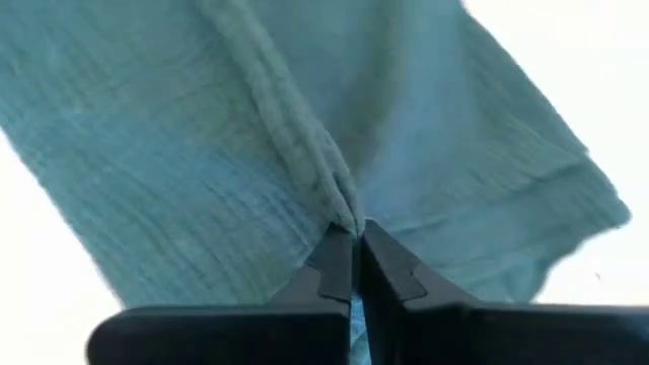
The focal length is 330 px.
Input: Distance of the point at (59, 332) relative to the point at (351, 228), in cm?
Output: 13.8 cm
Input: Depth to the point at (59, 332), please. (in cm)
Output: 13.9 cm
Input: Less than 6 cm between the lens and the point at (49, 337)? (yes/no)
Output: no
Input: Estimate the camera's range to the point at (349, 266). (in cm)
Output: 7.1 cm
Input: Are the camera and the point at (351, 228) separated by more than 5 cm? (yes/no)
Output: yes
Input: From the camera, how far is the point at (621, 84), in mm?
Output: 226 mm
